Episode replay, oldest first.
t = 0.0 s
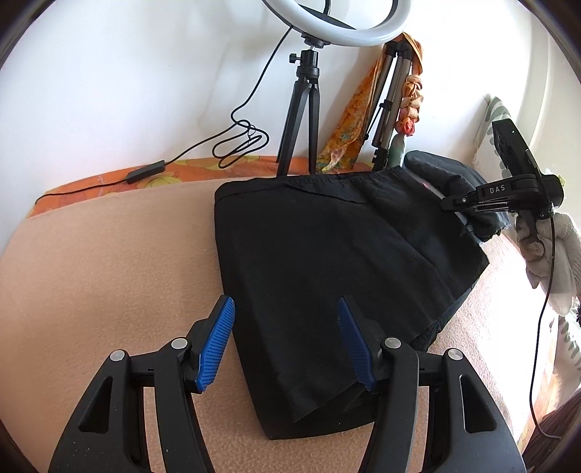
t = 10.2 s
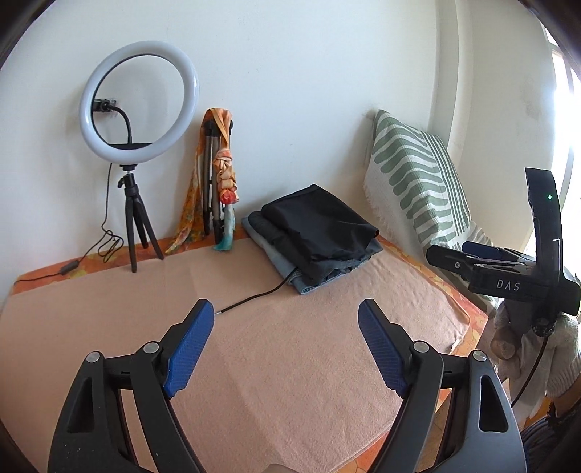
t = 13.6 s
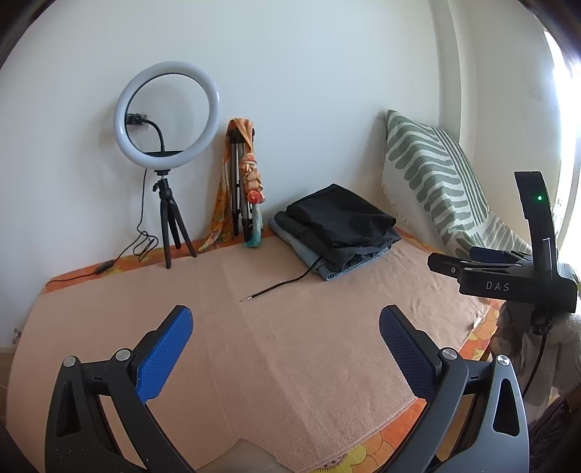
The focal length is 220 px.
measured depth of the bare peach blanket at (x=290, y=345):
315 millimetres
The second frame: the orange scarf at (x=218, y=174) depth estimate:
435 millimetres
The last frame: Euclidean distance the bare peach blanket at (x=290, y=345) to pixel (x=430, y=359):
286 millimetres
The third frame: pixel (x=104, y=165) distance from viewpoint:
391 millimetres
